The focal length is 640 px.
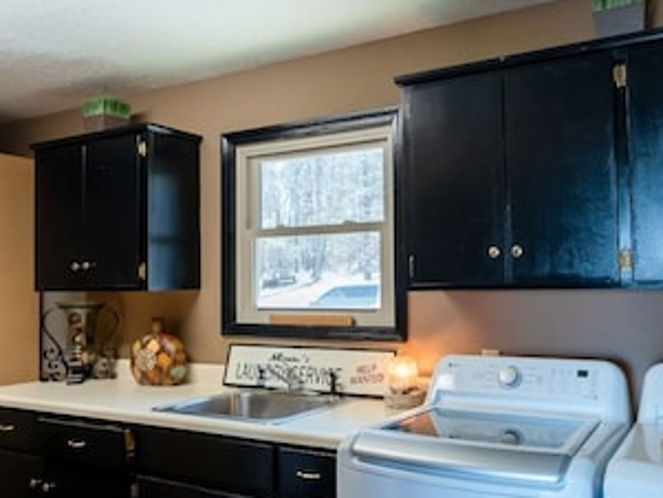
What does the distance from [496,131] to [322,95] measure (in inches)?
41.3

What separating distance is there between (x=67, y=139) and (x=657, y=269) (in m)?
2.78

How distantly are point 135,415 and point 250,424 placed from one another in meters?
0.55

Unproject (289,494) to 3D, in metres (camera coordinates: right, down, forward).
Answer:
(-0.12, 0.78, 2.06)

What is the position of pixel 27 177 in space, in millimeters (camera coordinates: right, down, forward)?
(-1640, -394, 3796)

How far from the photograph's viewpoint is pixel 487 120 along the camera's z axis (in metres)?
2.02

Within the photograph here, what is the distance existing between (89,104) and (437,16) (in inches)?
74.1

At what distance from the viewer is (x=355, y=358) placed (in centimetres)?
262

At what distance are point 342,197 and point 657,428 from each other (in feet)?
5.13

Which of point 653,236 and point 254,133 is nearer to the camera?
point 653,236

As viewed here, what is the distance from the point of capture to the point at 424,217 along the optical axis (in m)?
2.16

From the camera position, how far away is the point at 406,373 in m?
2.38

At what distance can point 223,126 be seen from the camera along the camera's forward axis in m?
3.17

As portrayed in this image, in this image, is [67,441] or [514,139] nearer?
[514,139]

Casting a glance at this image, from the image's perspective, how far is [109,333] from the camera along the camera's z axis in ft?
11.8

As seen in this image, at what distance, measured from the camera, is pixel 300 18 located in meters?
2.51

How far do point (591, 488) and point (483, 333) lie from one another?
0.98m

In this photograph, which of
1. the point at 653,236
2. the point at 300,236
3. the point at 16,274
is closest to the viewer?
the point at 653,236

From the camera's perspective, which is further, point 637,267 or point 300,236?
point 300,236

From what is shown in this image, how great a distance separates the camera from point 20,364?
3.68 metres

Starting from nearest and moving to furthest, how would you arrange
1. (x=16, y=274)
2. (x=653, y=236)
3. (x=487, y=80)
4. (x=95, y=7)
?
(x=653, y=236), (x=487, y=80), (x=95, y=7), (x=16, y=274)

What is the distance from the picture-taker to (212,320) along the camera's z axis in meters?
3.17

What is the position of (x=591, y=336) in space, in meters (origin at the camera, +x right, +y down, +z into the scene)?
(0.90, 0.30, 2.10)
